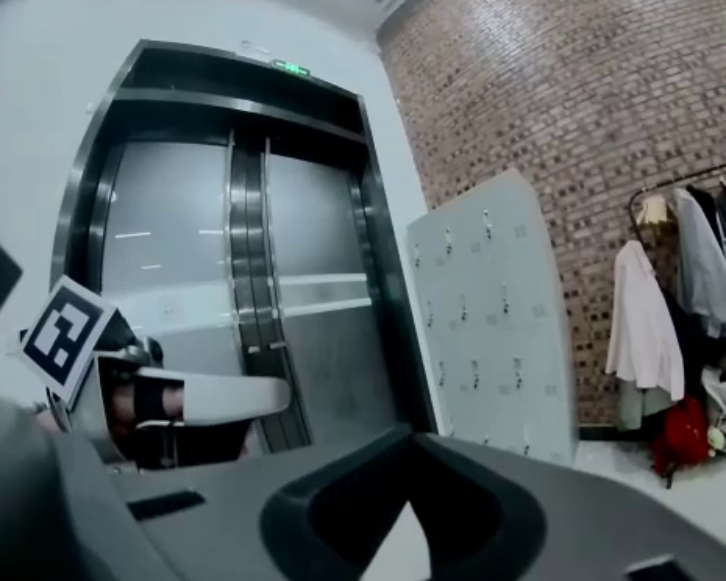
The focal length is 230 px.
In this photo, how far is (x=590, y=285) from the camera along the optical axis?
1047 millimetres

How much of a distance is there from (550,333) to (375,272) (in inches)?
50.35

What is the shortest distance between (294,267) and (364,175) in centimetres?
99.8

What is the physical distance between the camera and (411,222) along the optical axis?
75.02 inches

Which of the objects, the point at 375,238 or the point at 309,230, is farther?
the point at 375,238

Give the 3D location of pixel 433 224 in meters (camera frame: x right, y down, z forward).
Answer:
(0.479, -0.472, 1.576)

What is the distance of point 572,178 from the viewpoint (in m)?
1.089

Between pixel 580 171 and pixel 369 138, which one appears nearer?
pixel 580 171

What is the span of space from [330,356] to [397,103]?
282.8cm

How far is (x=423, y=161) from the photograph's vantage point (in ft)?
6.992

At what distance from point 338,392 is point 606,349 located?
5.739 ft

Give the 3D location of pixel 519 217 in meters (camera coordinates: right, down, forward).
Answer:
(0.829, -0.413, 1.081)

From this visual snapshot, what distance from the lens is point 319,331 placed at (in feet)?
4.846

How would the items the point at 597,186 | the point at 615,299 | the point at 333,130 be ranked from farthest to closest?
1. the point at 333,130
2. the point at 597,186
3. the point at 615,299

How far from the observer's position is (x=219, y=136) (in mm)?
1383

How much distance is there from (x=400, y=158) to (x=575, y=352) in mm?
2197

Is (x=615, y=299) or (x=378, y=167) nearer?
(x=615, y=299)

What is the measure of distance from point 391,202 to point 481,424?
1.783m

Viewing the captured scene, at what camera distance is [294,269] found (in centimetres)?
149.4

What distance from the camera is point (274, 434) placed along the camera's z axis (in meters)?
1.163

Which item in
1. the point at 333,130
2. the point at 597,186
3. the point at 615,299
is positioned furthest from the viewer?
the point at 333,130

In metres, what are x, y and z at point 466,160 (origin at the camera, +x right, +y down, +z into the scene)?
(0.831, -1.131, 1.751)

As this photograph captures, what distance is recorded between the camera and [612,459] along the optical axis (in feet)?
2.261
